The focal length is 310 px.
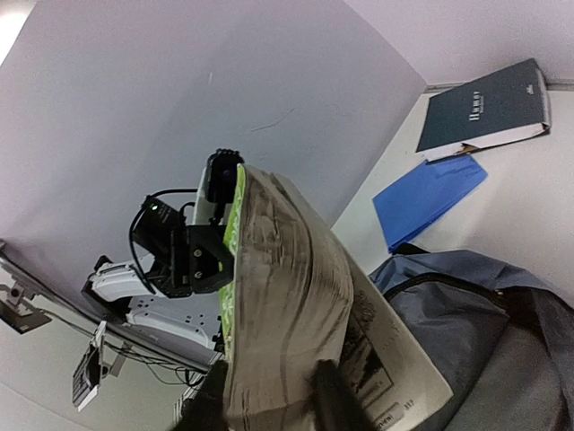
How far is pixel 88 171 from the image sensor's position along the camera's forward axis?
2.044ft

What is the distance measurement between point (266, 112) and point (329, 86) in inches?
6.73

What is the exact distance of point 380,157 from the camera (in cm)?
79.4

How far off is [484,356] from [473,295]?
7.7 cm

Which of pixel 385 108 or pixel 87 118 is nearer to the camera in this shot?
pixel 87 118

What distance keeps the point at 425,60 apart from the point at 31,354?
6.379 ft

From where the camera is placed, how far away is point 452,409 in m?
0.270

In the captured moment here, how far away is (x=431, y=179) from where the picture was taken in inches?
21.82

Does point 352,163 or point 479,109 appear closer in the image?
point 479,109

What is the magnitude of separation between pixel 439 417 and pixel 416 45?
767 mm

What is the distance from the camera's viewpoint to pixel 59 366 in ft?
3.612

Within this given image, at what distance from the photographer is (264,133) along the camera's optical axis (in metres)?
0.703

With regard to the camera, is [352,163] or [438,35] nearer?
[438,35]

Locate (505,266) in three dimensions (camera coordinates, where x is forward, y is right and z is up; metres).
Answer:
(0.324, 0.291, -0.065)

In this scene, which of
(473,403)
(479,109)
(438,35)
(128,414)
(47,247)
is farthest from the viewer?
(128,414)

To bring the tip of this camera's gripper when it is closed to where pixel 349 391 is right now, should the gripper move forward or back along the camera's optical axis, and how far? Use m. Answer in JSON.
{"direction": "back", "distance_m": 0.023}

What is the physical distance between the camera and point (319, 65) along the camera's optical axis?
687 mm

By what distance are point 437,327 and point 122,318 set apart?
559 millimetres

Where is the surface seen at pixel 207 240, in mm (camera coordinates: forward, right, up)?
(287, -69, -23)

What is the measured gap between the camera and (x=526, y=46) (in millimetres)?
379

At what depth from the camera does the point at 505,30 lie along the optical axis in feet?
1.272

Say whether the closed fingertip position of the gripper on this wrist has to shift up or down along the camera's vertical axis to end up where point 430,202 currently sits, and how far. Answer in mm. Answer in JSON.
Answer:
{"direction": "up", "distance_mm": 76}

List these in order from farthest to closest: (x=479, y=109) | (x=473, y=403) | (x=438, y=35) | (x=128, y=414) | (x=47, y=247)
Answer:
(x=128, y=414) → (x=47, y=247) → (x=438, y=35) → (x=479, y=109) → (x=473, y=403)

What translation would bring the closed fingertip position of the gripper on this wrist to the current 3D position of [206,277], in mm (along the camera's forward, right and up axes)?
(197, -74, -9)

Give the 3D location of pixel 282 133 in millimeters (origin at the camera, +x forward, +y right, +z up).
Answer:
(713, 6, 195)

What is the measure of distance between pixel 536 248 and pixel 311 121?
0.559 meters

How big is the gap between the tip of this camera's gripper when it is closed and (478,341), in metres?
0.305
